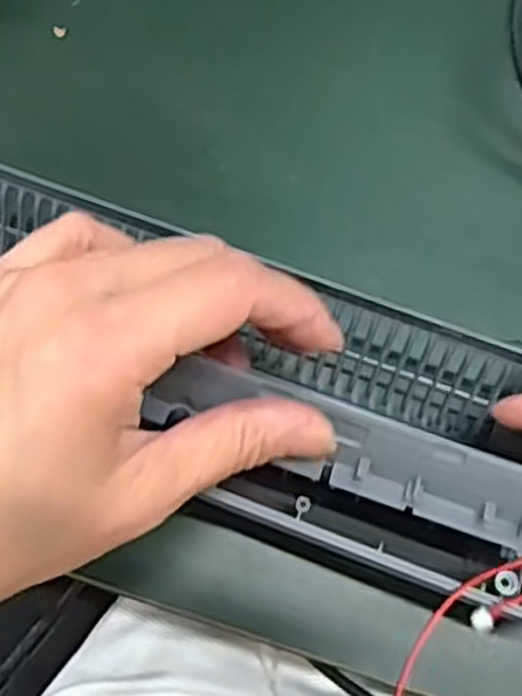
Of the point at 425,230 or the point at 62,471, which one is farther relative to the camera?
the point at 425,230

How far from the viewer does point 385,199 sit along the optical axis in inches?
14.45

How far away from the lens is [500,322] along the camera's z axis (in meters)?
0.351

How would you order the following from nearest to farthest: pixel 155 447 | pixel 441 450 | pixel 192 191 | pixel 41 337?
pixel 41 337
pixel 155 447
pixel 441 450
pixel 192 191

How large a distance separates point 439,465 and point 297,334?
2.37 inches

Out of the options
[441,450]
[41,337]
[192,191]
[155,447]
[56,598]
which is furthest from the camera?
[56,598]

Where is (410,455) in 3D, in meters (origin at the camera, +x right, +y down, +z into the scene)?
(0.046, 0.032, 0.257)

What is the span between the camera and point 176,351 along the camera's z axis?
0.214m

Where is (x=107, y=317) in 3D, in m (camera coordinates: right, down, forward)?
(-0.038, -0.008, 0.206)

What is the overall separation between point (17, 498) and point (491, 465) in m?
0.136

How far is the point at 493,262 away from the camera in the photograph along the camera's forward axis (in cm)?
36.1

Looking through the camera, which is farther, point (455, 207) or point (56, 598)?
point (56, 598)

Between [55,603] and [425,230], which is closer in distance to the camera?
[425,230]

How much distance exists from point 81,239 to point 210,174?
119 millimetres

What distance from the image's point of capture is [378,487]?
0.863 ft

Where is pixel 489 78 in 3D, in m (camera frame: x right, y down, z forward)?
(0.110, -0.130, 0.383)

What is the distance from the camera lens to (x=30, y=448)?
0.673 ft

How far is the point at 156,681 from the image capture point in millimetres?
477

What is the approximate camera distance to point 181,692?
47.4cm

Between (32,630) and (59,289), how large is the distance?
0.896 ft

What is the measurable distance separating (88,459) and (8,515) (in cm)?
2.3

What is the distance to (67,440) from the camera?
0.206m

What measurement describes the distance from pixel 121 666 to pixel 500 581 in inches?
12.18
